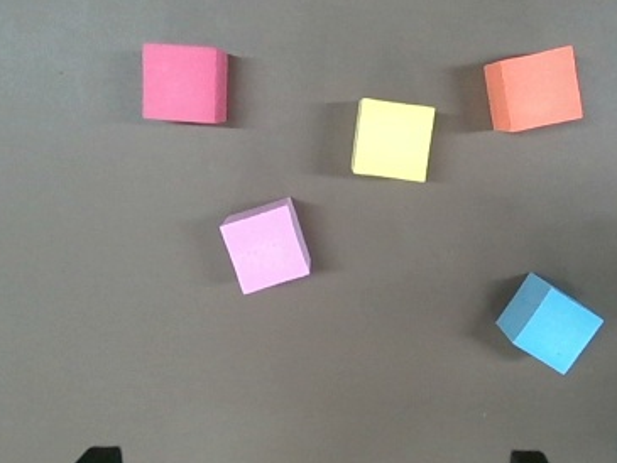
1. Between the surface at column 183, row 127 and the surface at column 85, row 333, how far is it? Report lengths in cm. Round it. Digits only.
22
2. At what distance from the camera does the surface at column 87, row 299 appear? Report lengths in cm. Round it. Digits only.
63
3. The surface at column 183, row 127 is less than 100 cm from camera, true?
Yes.
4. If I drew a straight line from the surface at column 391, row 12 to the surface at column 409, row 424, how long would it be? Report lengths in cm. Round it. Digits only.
40
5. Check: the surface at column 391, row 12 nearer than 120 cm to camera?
Yes.
